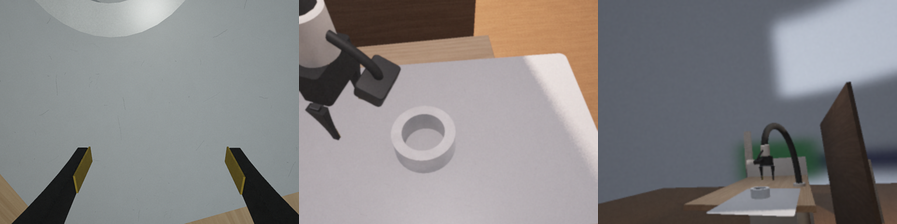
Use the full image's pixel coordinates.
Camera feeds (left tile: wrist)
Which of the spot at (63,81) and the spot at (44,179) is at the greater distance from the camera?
the spot at (44,179)

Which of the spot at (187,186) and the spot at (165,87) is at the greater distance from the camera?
the spot at (187,186)

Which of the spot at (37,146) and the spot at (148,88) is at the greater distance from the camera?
the spot at (37,146)

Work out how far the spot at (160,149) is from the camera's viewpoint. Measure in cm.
21.5 cm

